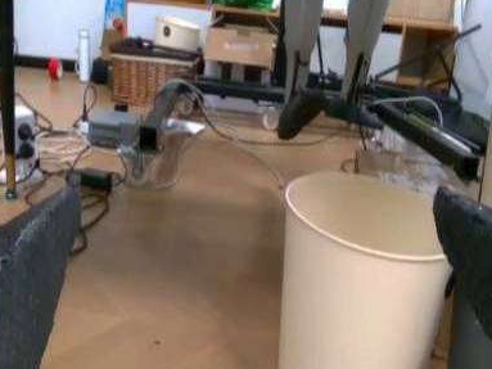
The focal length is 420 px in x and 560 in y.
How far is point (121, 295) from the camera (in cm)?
82.1
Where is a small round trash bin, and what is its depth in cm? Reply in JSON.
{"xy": [366, 269], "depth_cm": 46.0}
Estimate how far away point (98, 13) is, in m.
2.563
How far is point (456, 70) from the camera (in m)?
2.206
